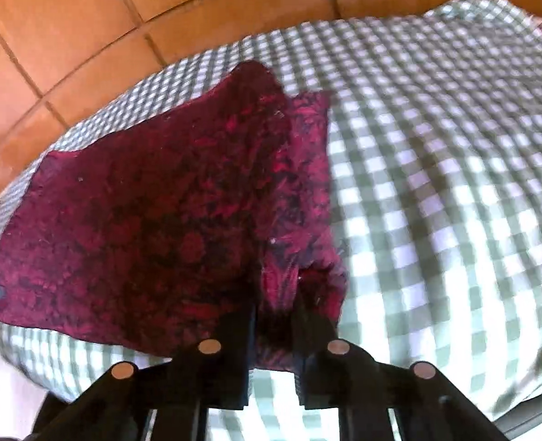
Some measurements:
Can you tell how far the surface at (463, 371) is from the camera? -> The camera is 125 millimeters from the surface at (463, 371).
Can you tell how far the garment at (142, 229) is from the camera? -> The camera is 213 millimeters from the garment at (142, 229).
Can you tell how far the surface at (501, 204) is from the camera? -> The camera is 161 millimeters from the surface at (501, 204).
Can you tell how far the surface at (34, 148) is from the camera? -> The camera is 729 millimeters from the surface at (34, 148).
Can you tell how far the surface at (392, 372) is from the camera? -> The camera is 69 millimeters from the surface at (392, 372).
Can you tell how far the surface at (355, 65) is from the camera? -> The camera is 337 millimeters from the surface at (355, 65).
